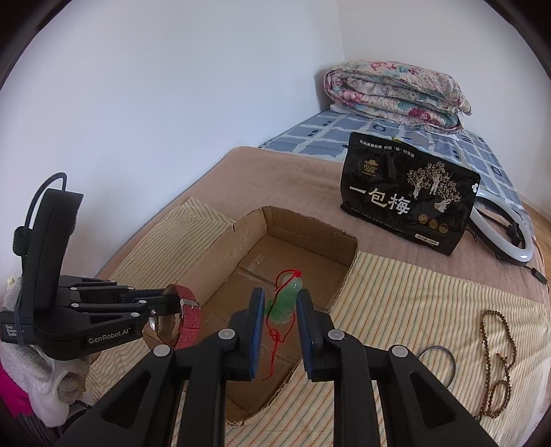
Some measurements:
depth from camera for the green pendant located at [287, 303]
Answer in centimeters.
12.8 centimeters
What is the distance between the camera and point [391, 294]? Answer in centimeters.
25.7 centimeters
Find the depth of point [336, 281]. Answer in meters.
0.281 meters
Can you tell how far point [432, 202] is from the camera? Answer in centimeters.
26.7 centimeters
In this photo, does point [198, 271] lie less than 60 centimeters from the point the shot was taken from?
Yes
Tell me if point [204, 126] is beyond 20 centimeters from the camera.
Yes
